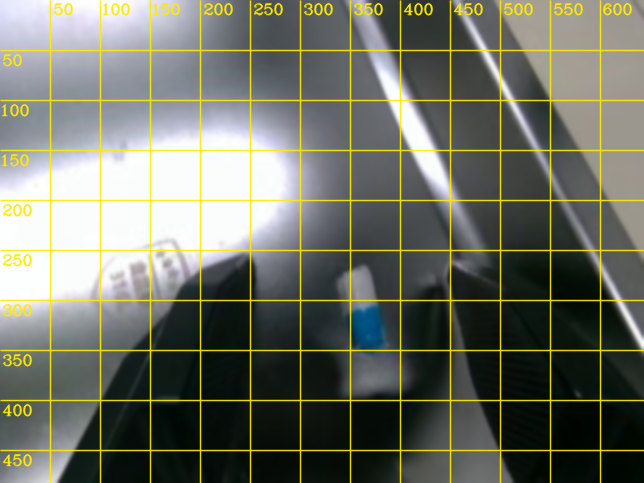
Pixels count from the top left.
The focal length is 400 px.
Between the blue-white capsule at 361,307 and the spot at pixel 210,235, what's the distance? ~4.3 cm.
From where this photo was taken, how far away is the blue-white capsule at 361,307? ~10.0 cm.
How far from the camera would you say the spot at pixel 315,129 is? ~11.5 cm.
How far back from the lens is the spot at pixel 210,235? ~10.3 cm.
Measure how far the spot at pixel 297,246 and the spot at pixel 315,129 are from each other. ~3.6 cm.
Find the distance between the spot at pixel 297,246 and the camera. ~10.5 cm.
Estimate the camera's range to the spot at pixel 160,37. ~11.6 cm.
